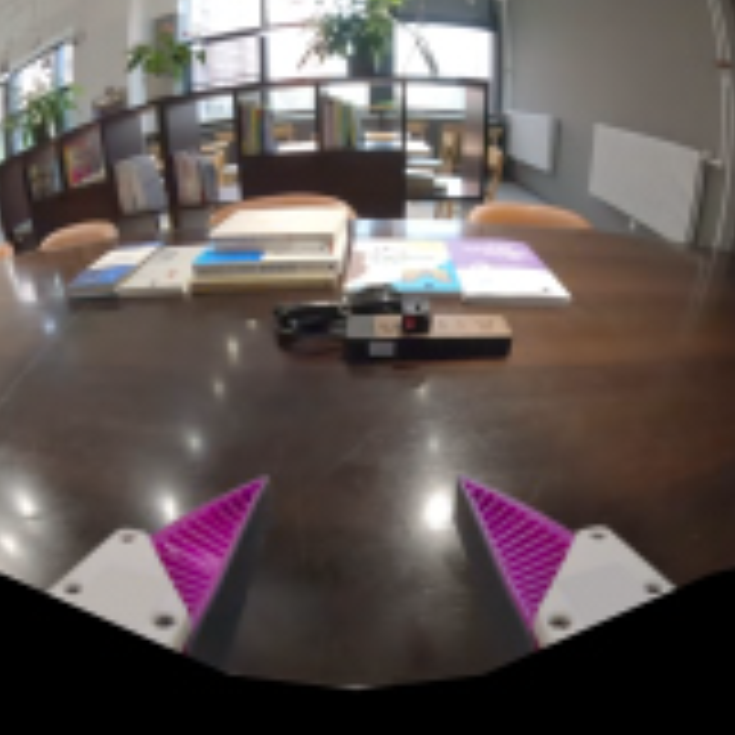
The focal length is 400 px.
[INFO] farther object (the point at (335, 130) | the point at (203, 25)): point at (203, 25)
[INFO] the point at (262, 408) camera depth (m): 0.432
[INFO] depth reading for the point at (422, 344) (m): 0.502
[INFO] the point at (162, 426) z distance from camera (m): 0.401
